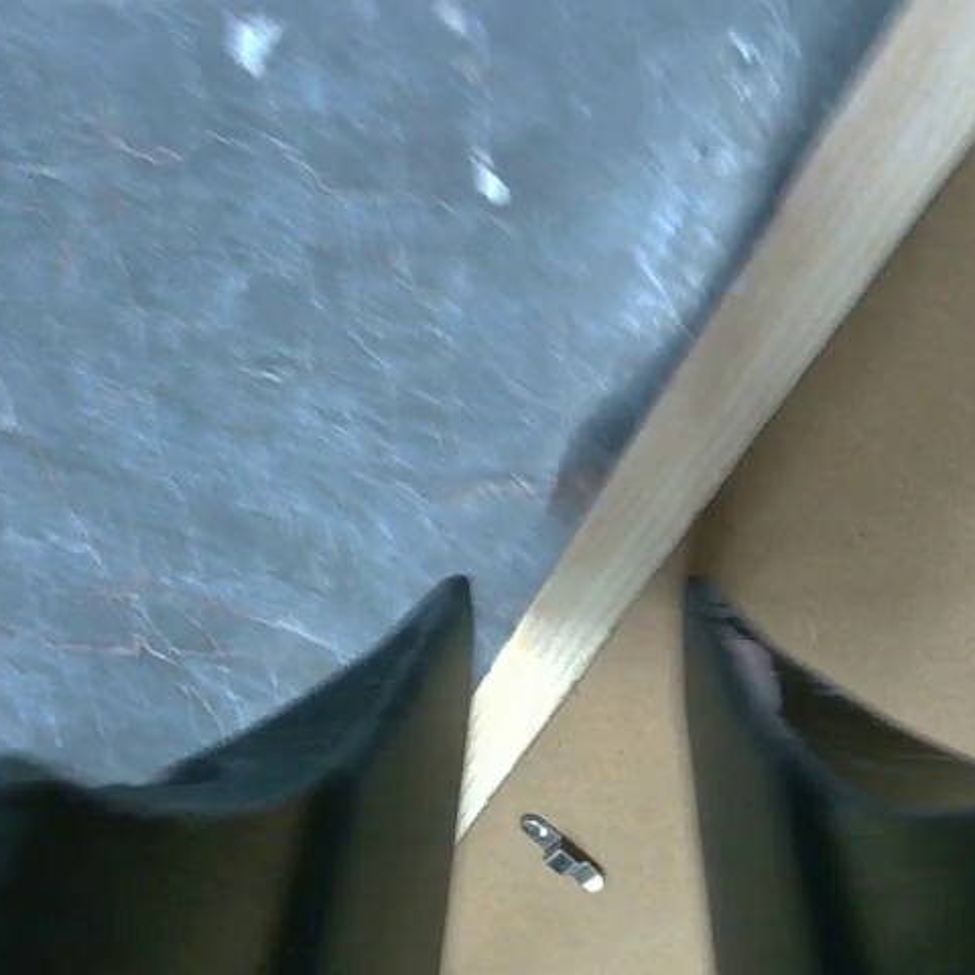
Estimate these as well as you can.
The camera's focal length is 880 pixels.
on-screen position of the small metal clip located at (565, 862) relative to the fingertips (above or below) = below
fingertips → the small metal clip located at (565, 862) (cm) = 9.8
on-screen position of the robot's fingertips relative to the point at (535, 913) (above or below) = above
